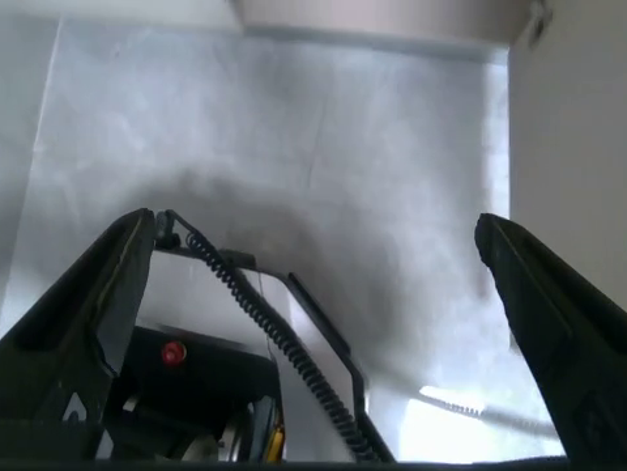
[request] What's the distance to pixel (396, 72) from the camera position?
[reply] It's about 71.2 centimeters away.
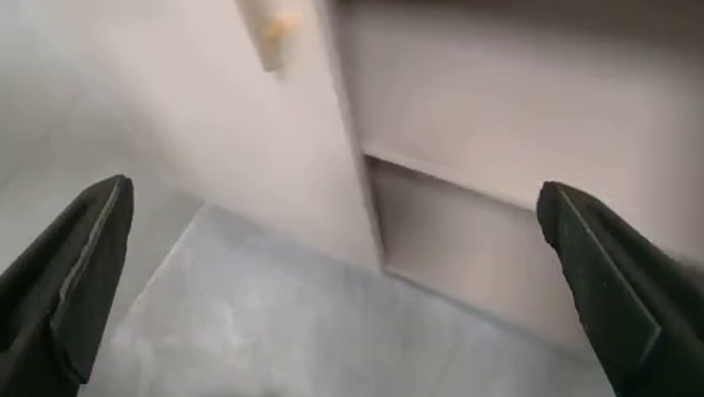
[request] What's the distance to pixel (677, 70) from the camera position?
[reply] It's about 57.1 centimeters away.
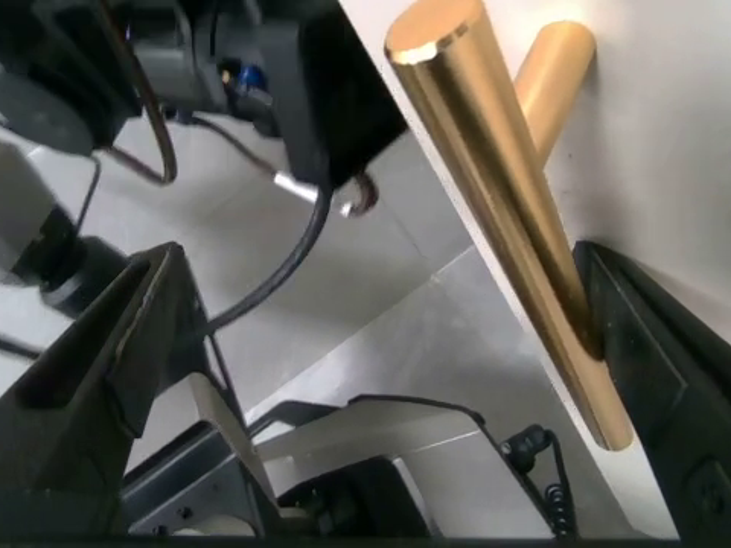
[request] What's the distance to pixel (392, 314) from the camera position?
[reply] It's about 92.2 centimeters away.
